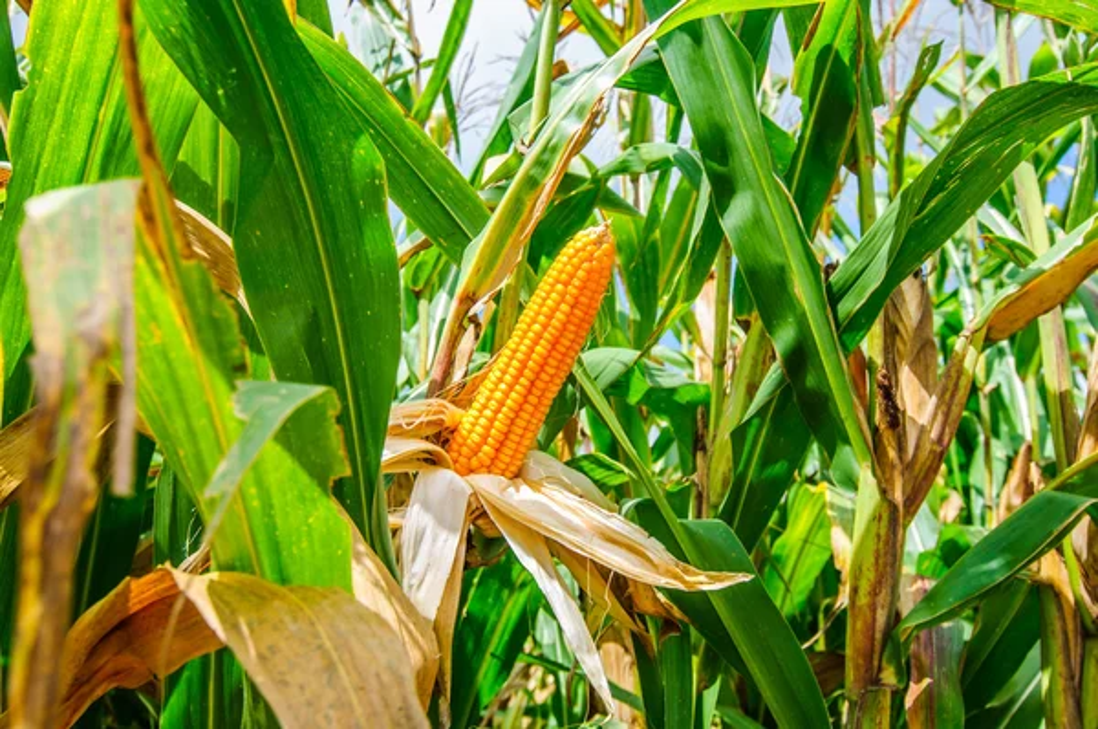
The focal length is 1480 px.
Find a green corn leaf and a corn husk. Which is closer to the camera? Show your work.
Green corn leaf: at (405, 152), depth ~ 107.0 cm
Corn husk: at (595, 533), depth ~ 95.3 cm
Depths: 95.3 < 107.0
Closer: corn husk
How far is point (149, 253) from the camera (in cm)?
65.2
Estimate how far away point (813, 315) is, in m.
1.057
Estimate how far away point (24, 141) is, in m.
0.912
